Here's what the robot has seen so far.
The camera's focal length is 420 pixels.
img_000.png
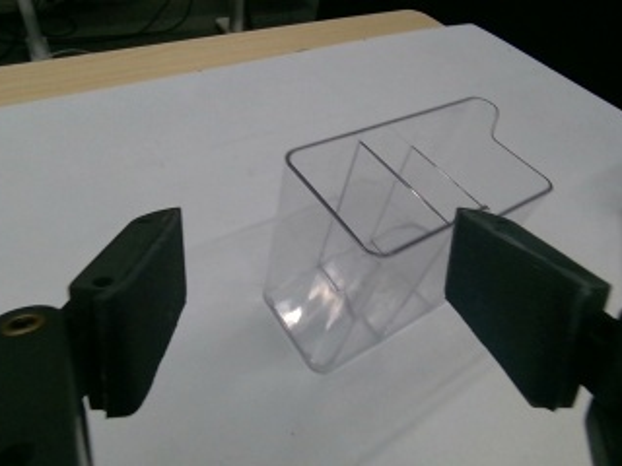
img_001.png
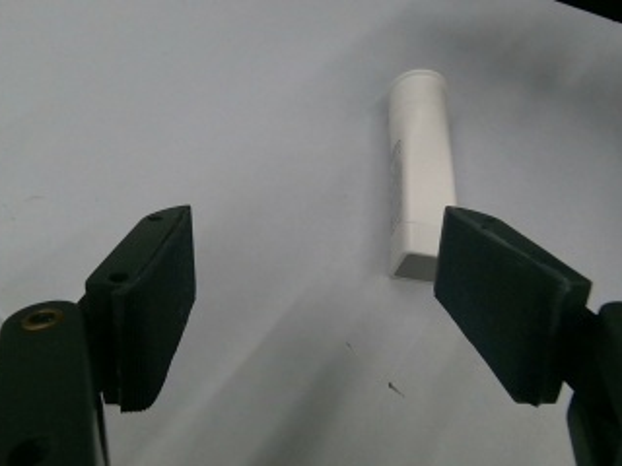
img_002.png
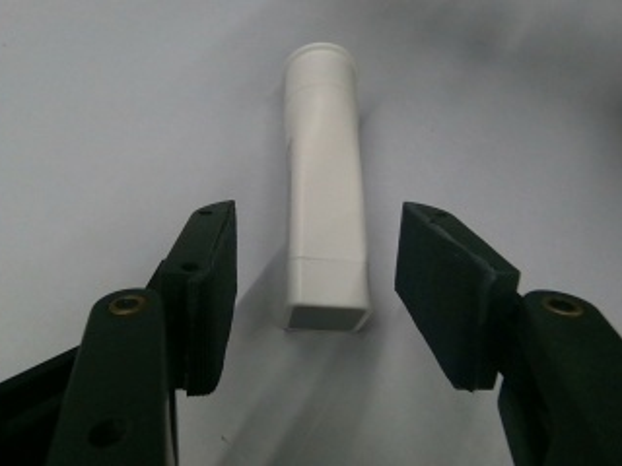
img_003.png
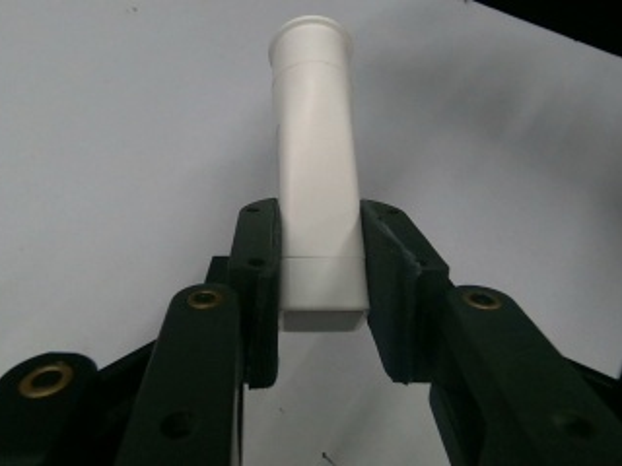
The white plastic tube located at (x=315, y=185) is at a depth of 100 millimeters.
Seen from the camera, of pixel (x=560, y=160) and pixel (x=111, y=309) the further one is pixel (x=560, y=160).
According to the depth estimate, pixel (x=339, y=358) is 143 millimeters from the camera.
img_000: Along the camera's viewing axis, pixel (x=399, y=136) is 211 millimeters out.
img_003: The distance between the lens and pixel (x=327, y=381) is 138 millimeters.
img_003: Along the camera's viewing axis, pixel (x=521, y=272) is 173 millimeters out.
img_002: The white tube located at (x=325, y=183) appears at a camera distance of 104 millimeters.
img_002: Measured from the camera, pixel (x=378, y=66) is 181 millimeters away.
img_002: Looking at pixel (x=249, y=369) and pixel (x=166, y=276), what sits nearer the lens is pixel (x=166, y=276).
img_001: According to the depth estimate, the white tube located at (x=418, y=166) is 158 millimeters from the camera.
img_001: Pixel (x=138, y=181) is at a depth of 165 millimeters.
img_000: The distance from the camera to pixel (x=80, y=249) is 241 millimeters.
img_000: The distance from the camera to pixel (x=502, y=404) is 227 millimeters.
